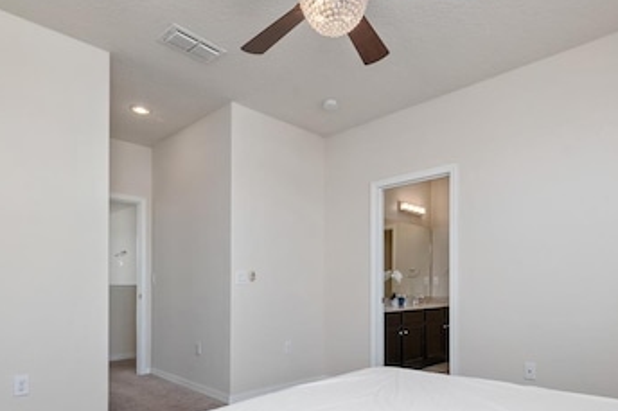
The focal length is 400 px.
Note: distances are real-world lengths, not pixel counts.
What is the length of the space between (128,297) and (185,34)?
3.82 metres

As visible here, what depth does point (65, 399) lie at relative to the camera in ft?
8.24

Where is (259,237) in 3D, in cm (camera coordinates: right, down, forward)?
(-45, 35, 376)

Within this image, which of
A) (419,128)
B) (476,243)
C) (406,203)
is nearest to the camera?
(476,243)

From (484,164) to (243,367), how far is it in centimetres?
263

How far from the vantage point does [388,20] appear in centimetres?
265

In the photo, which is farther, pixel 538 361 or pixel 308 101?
pixel 308 101

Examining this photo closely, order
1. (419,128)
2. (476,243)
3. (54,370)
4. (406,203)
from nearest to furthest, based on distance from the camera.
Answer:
(54,370) → (476,243) → (419,128) → (406,203)

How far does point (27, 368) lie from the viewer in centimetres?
241

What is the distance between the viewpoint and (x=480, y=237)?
10.2 feet

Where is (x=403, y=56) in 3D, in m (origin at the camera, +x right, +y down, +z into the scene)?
(0.67, -0.99, 3.01)

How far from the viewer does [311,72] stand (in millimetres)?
3252

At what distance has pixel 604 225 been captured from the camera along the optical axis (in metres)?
2.54

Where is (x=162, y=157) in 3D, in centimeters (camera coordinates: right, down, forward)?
(-161, -46, 468)

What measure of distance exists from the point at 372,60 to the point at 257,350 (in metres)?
2.57

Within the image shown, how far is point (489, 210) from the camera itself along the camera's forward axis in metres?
3.09

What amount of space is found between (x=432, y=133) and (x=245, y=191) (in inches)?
67.4

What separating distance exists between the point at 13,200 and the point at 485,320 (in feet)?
10.9

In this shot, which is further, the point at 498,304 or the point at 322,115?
the point at 322,115

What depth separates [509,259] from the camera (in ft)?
9.57

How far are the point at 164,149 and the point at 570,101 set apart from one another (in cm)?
382

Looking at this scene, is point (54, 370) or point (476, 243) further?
point (476, 243)

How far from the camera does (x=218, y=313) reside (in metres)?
3.54
